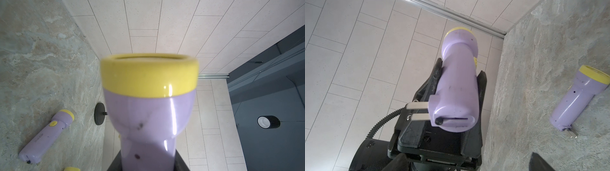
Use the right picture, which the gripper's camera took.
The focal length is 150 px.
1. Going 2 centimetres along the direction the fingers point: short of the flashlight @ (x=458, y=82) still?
Yes
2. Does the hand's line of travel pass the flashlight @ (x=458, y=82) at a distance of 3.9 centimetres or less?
Yes
